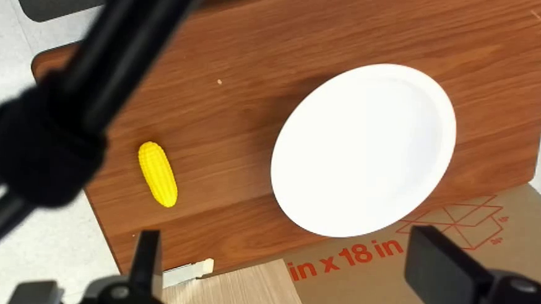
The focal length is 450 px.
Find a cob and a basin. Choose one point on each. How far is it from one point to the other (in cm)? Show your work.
Cob: pixel (159, 174), depth: about 52.4 cm
Basin: pixel (363, 155), depth: about 57.6 cm
Offset in the image plane: about 25.5 cm
Depth offset = 57.6 - 52.4 = 5.2 cm
Total distance = sqrt(offset in the image plane^2 + depth offset^2) = sqrt(25.5^2 + 5.2^2) = 26.0 cm
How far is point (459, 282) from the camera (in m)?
0.132
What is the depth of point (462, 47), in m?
0.538
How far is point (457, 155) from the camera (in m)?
0.616
